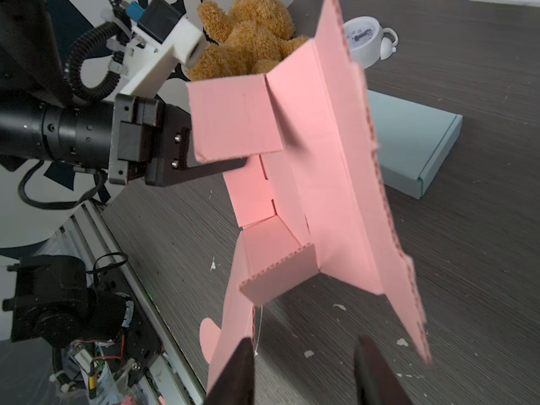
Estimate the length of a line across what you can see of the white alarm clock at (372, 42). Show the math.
Real size ≈ 8.6 cm
Edges: (360, 16), (380, 58)
Size in pixels = √((380 − 360)² + (58 − 16)²) = 47 px
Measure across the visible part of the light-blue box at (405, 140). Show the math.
Real size ≈ 11.3 cm
Edges: (393, 187), (416, 103)
Size in pixels = √((416 − 393)² + (187 − 103)²) = 87 px
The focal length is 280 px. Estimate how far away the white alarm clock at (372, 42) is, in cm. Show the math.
Distance from the camera = focal length × real size ÷ size in pixels = 280 × 8.6 ÷ 47 = 51.2 cm
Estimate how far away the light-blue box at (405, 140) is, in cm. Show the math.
Distance from the camera = focal length × real size ÷ size in pixels = 280 × 11.3 ÷ 87 = 36.4 cm
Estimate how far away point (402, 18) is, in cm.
55.1
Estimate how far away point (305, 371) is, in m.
0.320
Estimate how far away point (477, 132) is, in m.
0.383
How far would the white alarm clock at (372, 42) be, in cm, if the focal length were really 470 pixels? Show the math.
Distance from the camera = focal length × real size ÷ size in pixels = 470 × 8.6 ÷ 47 = 86.0 cm
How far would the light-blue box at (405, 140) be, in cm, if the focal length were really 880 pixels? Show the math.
Distance from the camera = focal length × real size ÷ size in pixels = 880 × 11.3 ÷ 87 = 114.3 cm
